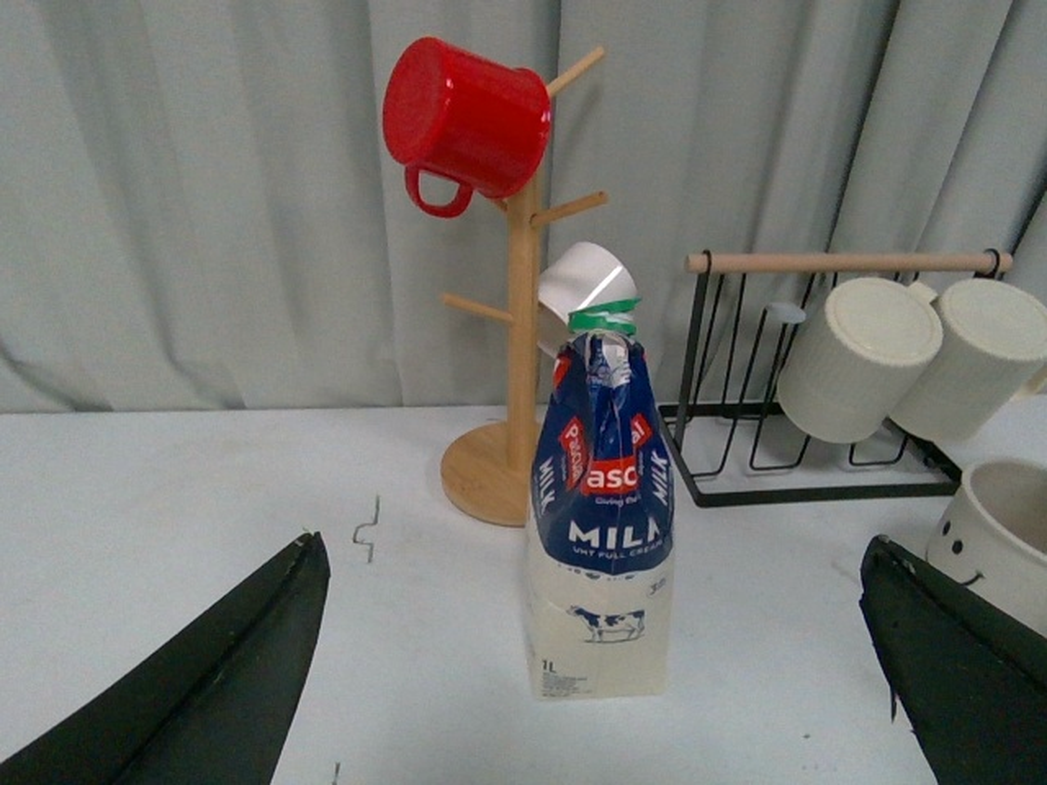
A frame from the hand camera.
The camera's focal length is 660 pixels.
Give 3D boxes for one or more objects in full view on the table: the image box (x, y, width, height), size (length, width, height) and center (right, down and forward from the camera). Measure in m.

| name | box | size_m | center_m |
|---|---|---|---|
| blue and white milk carton | [527, 330, 147, 368] | [0.088, 0.054, 0.206] | [0.027, 0.075, 0.319] |

